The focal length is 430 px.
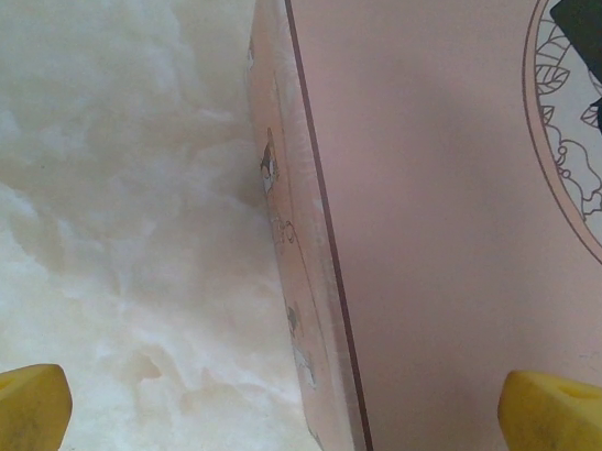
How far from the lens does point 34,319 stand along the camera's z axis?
0.161m

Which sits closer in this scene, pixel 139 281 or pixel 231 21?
pixel 139 281

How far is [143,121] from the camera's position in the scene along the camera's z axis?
0.179m

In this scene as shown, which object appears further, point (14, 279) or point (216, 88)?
point (216, 88)

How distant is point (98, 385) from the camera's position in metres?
0.162

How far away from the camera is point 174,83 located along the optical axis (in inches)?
7.24

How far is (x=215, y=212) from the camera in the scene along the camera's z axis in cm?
18.0

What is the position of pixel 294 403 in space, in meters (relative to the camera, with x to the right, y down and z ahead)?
(-0.003, 0.073, 0.177)

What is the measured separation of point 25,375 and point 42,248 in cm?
9.9

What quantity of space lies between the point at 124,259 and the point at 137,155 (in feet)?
0.141

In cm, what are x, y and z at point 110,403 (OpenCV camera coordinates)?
(-7.4, 6.9, 16.2)

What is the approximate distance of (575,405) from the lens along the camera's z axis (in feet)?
0.246

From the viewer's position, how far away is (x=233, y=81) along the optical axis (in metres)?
0.189

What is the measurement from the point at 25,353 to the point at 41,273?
0.031m

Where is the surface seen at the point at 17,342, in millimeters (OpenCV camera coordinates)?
(-109, 45, 158)

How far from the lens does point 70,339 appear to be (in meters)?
0.162

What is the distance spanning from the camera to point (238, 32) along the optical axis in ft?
0.632

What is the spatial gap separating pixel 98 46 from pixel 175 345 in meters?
0.129

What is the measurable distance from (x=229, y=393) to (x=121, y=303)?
56mm
